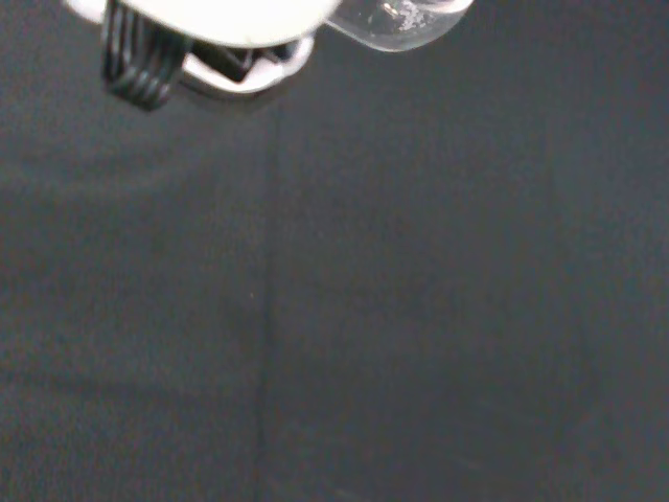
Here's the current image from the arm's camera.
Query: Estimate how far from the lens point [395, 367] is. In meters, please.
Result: It's about 0.341 m away.
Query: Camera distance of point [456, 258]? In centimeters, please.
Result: Close to 39.4 cm.
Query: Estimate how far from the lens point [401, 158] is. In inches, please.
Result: Its depth is about 16.1 in.
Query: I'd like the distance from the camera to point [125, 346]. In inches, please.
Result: About 11.1 in from the camera.
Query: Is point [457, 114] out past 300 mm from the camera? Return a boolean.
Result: true
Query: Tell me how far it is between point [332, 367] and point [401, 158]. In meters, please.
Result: 0.153 m
